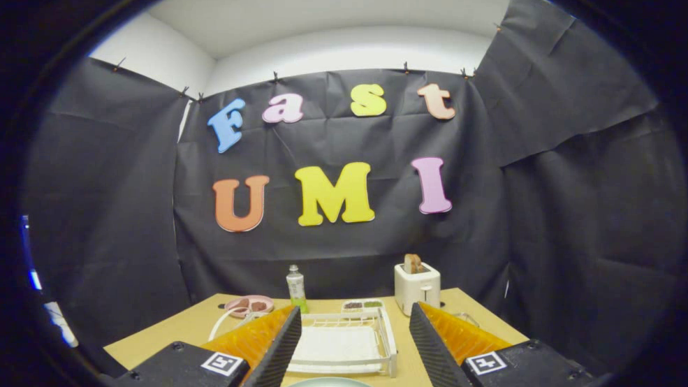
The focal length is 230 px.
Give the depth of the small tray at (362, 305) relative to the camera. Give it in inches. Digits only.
28.1
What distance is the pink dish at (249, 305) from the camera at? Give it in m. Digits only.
0.710
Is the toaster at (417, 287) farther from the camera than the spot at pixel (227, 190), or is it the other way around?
spot at pixel (227, 190)
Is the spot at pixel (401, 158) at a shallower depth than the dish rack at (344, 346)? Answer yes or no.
No
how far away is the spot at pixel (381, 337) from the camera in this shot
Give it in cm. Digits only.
45.2
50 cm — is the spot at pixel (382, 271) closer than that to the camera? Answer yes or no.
No
